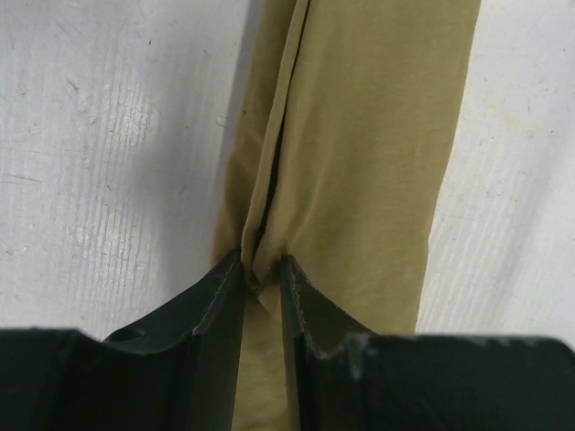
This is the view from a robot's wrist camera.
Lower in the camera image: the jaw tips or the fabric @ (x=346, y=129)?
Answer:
The jaw tips
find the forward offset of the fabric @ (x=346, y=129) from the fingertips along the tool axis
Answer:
3.3cm
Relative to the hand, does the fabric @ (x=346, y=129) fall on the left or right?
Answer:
Right
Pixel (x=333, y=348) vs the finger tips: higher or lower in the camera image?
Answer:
Lower
